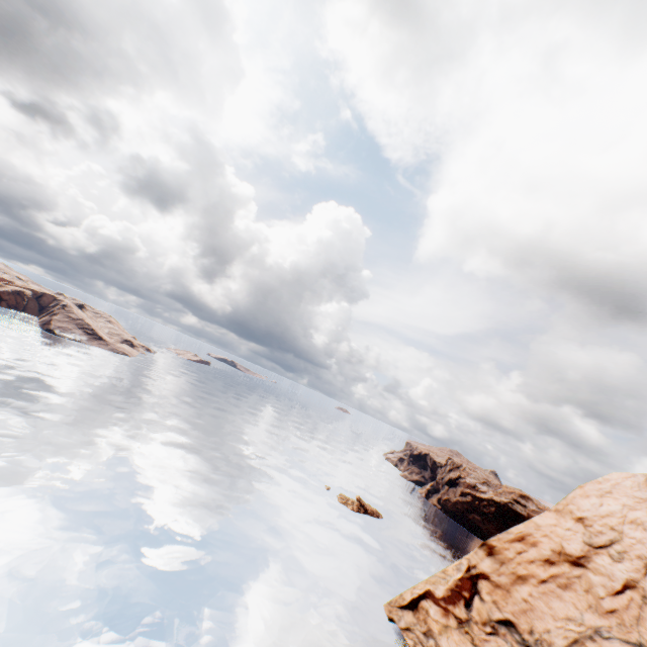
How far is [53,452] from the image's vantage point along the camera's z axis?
136 ft

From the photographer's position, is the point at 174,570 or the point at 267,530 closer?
the point at 174,570

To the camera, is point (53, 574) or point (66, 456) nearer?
point (53, 574)

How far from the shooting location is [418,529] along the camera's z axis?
72.4 meters

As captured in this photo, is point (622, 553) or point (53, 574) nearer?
point (53, 574)

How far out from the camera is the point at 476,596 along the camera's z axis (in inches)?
1580

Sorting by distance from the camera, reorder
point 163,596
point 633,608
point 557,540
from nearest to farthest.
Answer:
point 163,596, point 633,608, point 557,540

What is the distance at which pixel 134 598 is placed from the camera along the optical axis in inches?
1037

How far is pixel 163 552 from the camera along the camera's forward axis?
32719 millimetres

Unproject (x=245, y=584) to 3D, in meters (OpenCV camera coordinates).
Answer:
(-8.02, 26.76, 33.12)

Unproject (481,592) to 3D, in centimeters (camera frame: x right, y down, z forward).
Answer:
(1965, 3347, 4019)

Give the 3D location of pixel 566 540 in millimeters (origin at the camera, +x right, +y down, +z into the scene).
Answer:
(29123, 25975, 38750)

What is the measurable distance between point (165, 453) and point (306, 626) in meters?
35.7

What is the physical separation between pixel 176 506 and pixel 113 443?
58.6 ft

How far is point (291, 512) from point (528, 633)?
33.4 metres

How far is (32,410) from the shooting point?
164ft

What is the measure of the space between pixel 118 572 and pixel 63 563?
14.3ft

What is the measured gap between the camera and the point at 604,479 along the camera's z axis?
138ft

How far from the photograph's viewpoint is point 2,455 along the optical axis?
36750 millimetres

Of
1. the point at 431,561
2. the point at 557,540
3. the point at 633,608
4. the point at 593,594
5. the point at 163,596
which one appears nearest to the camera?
the point at 163,596

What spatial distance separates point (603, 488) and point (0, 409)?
82.1 metres

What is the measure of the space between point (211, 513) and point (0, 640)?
2477cm

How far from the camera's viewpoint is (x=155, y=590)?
27875 mm
